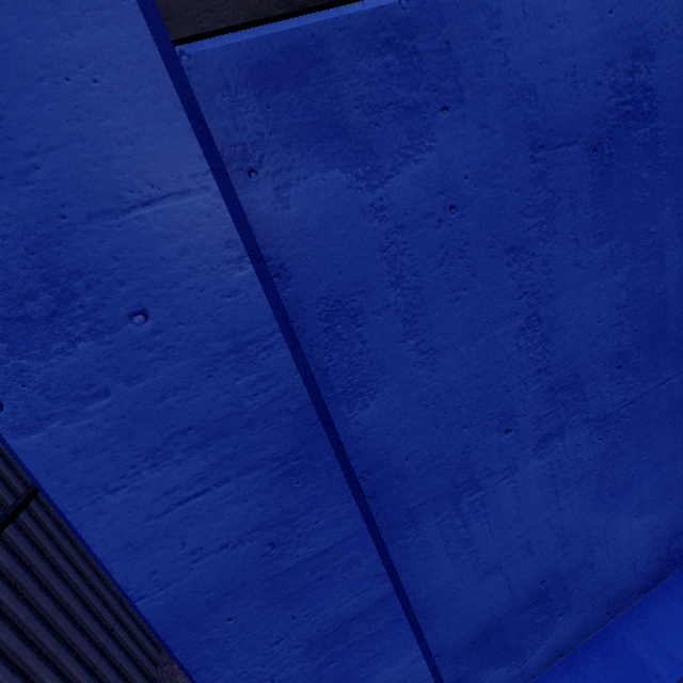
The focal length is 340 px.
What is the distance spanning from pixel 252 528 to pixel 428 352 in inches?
50.6

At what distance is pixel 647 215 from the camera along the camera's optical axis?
2.30m

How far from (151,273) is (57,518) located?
440cm

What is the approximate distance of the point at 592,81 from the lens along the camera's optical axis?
197 cm

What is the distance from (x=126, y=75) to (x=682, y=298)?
11.8 feet

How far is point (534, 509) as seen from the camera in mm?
2568

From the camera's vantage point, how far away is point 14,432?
1054 millimetres

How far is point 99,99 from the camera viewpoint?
0.95 m

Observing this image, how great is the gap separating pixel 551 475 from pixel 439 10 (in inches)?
116

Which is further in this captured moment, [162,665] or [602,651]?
[162,665]

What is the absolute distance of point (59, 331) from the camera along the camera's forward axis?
3.39 ft

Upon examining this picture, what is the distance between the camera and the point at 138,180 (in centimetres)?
102

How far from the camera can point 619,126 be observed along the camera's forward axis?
6.86ft

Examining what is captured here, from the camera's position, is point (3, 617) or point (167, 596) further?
point (3, 617)

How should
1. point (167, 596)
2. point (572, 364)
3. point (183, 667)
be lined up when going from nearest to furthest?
point (167, 596) < point (183, 667) < point (572, 364)

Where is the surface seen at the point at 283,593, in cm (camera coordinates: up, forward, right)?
(-108, 146, -25)

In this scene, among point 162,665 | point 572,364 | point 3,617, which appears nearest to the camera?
point 572,364

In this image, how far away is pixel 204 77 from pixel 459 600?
3523 millimetres

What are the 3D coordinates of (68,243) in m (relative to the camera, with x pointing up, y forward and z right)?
(0.29, 1.00, -0.80)

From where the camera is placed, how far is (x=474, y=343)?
210 cm

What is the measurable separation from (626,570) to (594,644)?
724 millimetres

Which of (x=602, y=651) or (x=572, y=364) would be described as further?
(x=602, y=651)

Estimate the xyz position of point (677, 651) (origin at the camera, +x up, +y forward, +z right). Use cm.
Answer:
(-261, 288, 283)
